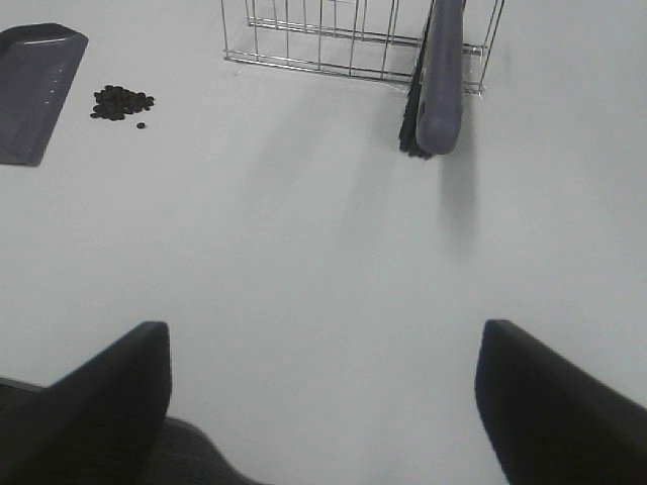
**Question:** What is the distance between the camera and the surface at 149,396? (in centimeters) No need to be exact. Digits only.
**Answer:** 11

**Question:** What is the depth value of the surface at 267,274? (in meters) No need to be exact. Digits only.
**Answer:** 0.40

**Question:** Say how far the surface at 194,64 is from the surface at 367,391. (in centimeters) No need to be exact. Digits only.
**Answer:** 41

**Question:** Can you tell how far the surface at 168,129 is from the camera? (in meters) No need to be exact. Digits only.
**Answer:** 0.50

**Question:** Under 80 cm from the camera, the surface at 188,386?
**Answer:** Yes

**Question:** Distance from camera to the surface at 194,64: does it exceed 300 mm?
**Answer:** Yes

